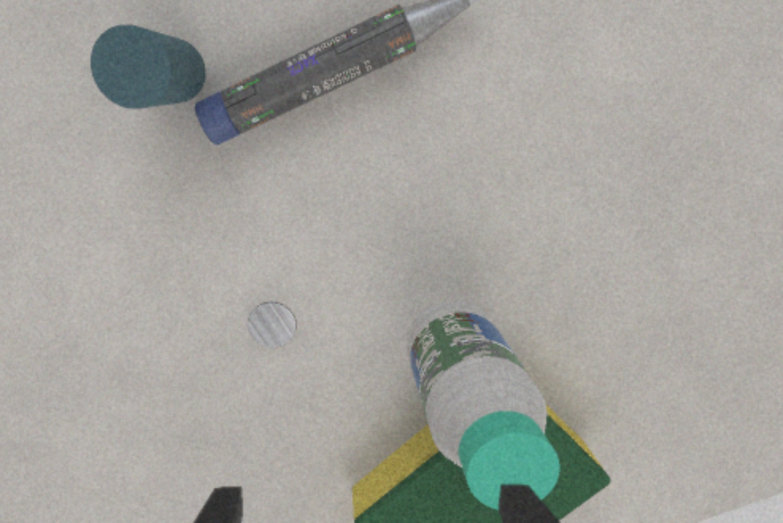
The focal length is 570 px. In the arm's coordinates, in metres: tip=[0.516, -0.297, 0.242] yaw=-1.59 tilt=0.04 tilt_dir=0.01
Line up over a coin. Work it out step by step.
Coin: at (272, 325)
Spot straight below the gripper: (348, 287)
Error right in the image ~ -0.037 m
Error up in the image ~ -0.018 m
Image right, in the arm's axes = (cos(yaw), sin(yaw)) = (cos(-1.59), sin(-1.59)) = (-0.019, -1.000)
Image up, in the arm's axes = (-sin(yaw), cos(yaw)) = (1.000, -0.019)
Move = error right * image right + error up * image up = -0.037 * (-0.019, -1.000) + (-0.018) * (1.000, -0.019) = (-0.017, 0.037) m
Target = tip + move = (0.516, -0.297) + (-0.017, 0.037) = (0.499, -0.260) m
Distance to move = sqrt((-0.017)**2 + 0.037**2) = 0.041 m
Lined up before moving (within 0.02 m)? 0.041 >= 0.02, so no
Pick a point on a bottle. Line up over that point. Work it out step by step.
Bottle: at (480, 401)
Spot straight below the gripper: (348, 287)
Error right in the image ~ 0.043 m
Error up in the image ~ -0.013 m
Image right, in the arm's axes = (cos(yaw), sin(yaw)) = (cos(-1.59), sin(-1.59)) = (-0.019, -1.000)
Image up, in the arm's axes = (-sin(yaw), cos(yaw)) = (1.000, -0.019)
Move = error right * image right + error up * image up = 0.043 * (-0.019, -1.000) + (-0.013) * (1.000, -0.019) = (-0.014, -0.043) m
Target = tip + move = (0.516, -0.297) + (-0.014, -0.043) = (0.502, -0.340) m
Distance to move = sqrt((-0.014)**2 + (-0.043)**2) = 0.045 m
Lined up before moving (within 0.02 m)? 0.045 >= 0.02, so no
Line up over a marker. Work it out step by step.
Marker: at (326, 65)
Spot straight below the gripper: (348, 287)
Error right in the image ~ -0.010 m
Error up in the image ~ 0.098 m
Image right, in the arm's axes = (cos(yaw), sin(yaw)) = (cos(-1.59), sin(-1.59)) = (-0.019, -1.000)
Image up, in the arm's axes = (-sin(yaw), cos(yaw)) = (1.000, -0.019)
Move = error right * image right + error up * image up = -0.010 * (-0.019, -1.000) + 0.098 * (1.000, -0.019) = (0.098, 0.008) m
Target = tip + move = (0.516, -0.297) + (0.098, 0.008) = (0.614, -0.289) m
Distance to move = sqrt(0.098**2 + 0.008**2) = 0.098 m
Lined up before moving (within 0.02 m)? 0.098 >= 0.02, so no
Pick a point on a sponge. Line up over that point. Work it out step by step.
Sponge: at (447, 519)
Spot straight below the gripper: (348, 287)
Error right in the image ~ 0.047 m
Error up in the image ~ -0.106 m
Image right, in the arm's axes = (cos(yaw), sin(yaw)) = (cos(-1.59), sin(-1.59)) = (-0.019, -1.000)
Image up, in the arm's axes = (-sin(yaw), cos(yaw)) = (1.000, -0.019)
Move = error right * image right + error up * image up = 0.047 * (-0.019, -1.000) + (-0.106) * (1.000, -0.019) = (-0.107, -0.045) m
Target = tip + move = (0.516, -0.297) + (-0.107, -0.045) = (0.409, -0.342) m
Distance to move = sqrt((-0.107)**2 + (-0.045)**2) = 0.116 m
Lined up before moving (within 0.02 m)? 0.116 >= 0.02, so no
